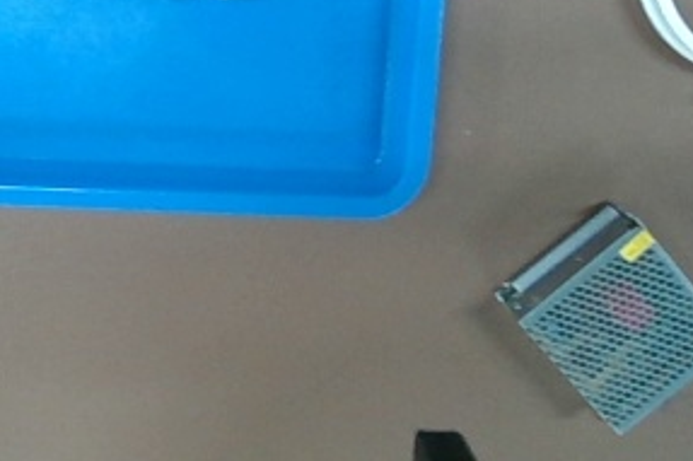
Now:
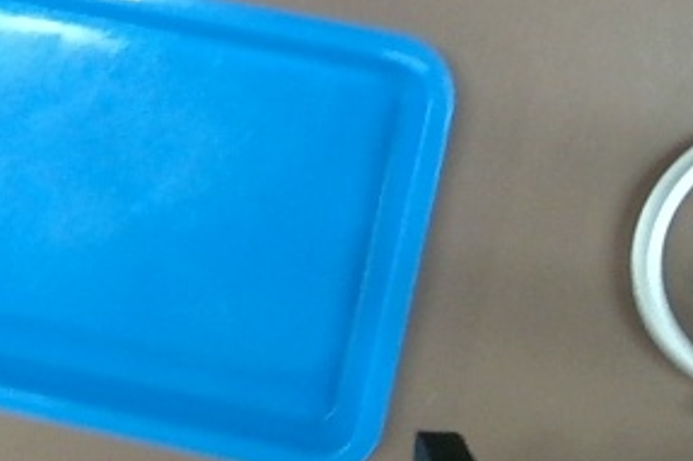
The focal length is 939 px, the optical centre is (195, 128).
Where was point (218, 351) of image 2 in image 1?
[264, 120]
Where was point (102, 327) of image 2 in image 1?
[150, 116]
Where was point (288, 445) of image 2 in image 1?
[344, 192]
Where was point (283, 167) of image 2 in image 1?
out of view
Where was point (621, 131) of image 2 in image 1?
out of view
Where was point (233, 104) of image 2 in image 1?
out of view
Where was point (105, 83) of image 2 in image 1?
out of view
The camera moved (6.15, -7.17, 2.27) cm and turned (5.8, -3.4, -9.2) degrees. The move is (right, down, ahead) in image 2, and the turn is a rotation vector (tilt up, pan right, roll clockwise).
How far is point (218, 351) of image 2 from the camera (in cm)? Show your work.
Match in image 1: (264, 120)
Lens distortion: small
Corrected for the turn = (264, 120) rotated by (-5.8, 3.4, 9.2) degrees = (313, 231)
Disparity in y = 231 - 351 = -120 px
Pixels from centre = 231 - 128 = 103 px
Depth = (focal length * move down - pixels from centre * move ahead) / disparity = (939 * (-7.17) - 103 * 2.27) / (-120) = (-6732.63 - 233.81) / (-120) = -6966.44 / (-120) = 58.1 cm
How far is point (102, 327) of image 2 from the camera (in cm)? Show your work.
Match in image 1: (150, 116)
Lens distortion: small
Corrected for the turn = (150, 116) rotated by (-5.8, 3.4, 9.2) degrees = (200, 208)
Disparity in y = 208 - 327 = -119 px
Pixels from centre = 208 - 128 = 80 px
Depth = (focal length * move down - pixels from centre * move ahead) / disparity = (939 * (-7.17) - 80 * 2.27) / (-119) = (-6732.63 - 181.6) / (-119) = -6914.23 / (-119) = 58.1 cm
